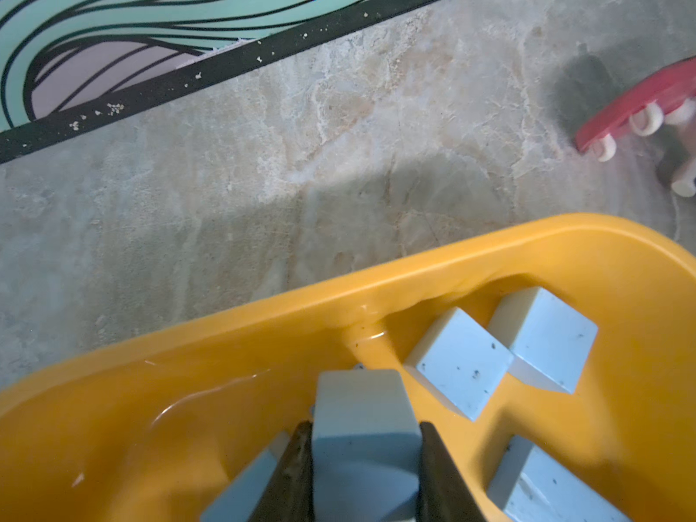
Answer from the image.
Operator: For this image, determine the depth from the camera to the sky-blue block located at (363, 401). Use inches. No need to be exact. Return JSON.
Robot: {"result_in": 4}
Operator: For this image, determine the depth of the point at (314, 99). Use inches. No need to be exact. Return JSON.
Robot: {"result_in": 7}
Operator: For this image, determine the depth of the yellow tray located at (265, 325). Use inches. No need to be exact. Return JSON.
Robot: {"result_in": 4}
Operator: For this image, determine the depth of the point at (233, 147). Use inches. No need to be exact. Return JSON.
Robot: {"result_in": 7}
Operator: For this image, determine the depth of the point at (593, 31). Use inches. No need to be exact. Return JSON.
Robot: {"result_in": 8}
